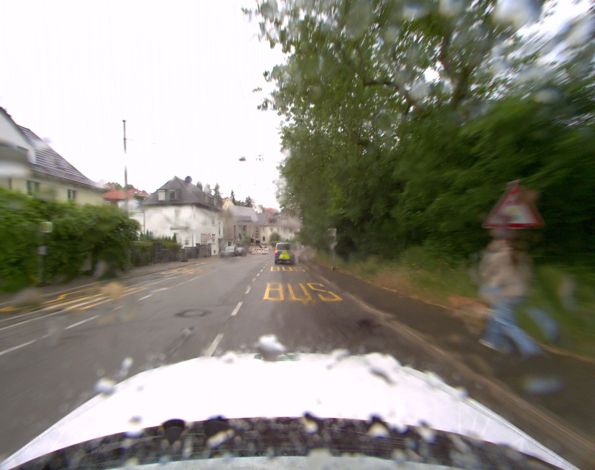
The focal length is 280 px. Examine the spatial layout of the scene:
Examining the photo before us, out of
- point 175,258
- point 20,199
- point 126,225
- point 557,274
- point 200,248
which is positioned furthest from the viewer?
point 200,248

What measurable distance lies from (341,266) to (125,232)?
13.2 meters

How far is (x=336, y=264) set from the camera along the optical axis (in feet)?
59.1

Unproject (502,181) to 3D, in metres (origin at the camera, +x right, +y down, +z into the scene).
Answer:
(4.97, -1.27, 7.37)

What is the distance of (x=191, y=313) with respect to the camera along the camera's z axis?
20.3ft

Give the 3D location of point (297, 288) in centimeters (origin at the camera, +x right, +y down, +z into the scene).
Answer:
(-3, 202, 1048)

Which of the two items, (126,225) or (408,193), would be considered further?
(126,225)

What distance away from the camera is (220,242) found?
48.5 m

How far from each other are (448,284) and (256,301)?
4.82 metres

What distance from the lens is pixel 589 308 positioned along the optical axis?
15.5 ft

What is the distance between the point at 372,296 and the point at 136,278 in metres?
12.0

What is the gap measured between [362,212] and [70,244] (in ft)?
45.9

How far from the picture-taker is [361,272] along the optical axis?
42.2 ft

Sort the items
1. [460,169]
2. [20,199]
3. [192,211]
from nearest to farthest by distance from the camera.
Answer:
[460,169], [20,199], [192,211]

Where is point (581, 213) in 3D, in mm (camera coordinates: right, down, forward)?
(6056, -439, 6611)

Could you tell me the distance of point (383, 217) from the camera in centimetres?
1417

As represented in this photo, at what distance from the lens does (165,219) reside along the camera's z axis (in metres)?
37.7

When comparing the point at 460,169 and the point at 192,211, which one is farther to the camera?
the point at 192,211

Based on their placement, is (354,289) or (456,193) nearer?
(456,193)

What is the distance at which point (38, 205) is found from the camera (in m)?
10.6

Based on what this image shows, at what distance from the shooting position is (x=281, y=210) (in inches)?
1678

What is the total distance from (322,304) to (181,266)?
692 inches

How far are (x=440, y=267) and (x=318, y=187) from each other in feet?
67.9
